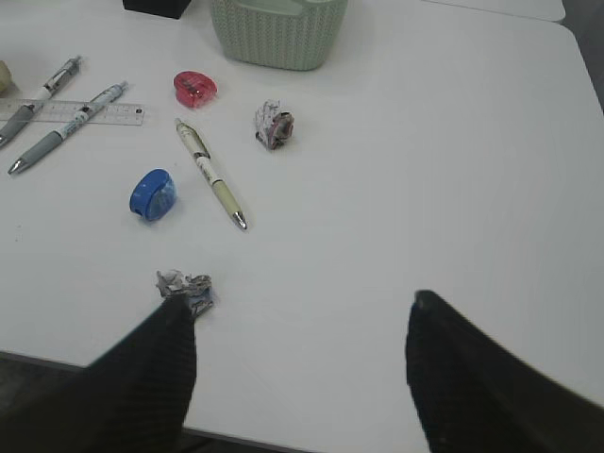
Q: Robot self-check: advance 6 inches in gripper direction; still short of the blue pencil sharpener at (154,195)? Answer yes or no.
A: Yes
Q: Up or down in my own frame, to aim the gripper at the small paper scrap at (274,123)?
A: Down
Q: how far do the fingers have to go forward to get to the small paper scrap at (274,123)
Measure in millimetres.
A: 334 millimetres
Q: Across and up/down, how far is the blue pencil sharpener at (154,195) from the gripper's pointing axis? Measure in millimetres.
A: 111 millimetres left, then 71 millimetres down
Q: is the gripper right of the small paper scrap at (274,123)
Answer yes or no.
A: Yes
